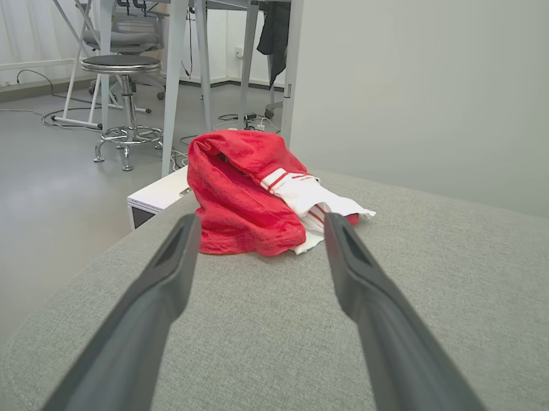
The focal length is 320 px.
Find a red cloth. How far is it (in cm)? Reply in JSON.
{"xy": [251, 223], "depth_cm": 34.0}
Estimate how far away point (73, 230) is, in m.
1.03
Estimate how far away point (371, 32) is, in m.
0.65
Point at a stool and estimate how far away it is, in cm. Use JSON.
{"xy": [117, 65], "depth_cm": 122.3}
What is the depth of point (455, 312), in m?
0.28
